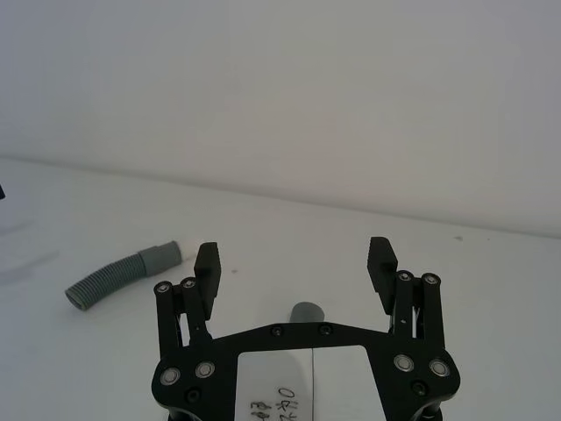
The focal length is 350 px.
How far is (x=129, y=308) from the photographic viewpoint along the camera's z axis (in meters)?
0.307

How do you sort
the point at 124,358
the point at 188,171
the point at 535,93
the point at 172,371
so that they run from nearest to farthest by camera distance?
1. the point at 172,371
2. the point at 124,358
3. the point at 535,93
4. the point at 188,171

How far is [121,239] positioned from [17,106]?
0.978ft

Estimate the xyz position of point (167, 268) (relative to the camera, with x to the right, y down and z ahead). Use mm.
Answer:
(-116, 60, 349)

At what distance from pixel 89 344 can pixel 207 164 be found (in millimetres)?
290

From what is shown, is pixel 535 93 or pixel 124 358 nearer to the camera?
pixel 124 358

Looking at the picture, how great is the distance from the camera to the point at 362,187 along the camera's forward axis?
18.11 inches

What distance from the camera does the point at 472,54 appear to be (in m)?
0.343

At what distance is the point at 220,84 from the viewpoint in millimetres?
428

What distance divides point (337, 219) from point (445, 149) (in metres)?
0.153

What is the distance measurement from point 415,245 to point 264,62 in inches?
10.91

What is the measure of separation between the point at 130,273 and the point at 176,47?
0.894ft

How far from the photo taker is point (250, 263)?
366mm

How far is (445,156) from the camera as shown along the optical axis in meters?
0.409

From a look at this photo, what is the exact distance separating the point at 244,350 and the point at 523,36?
15.13 inches

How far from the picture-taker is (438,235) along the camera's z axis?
0.422 meters

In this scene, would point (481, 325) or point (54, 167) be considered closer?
point (481, 325)

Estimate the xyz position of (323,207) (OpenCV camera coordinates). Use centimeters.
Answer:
(5.5, -0.4, 46.7)

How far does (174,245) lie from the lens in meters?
0.352

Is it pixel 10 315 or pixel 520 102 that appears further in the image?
pixel 520 102

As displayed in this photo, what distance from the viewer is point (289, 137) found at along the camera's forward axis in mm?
445

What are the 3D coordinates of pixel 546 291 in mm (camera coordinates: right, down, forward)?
(270, 83, 348)

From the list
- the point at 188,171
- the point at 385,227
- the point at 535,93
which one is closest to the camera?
the point at 535,93
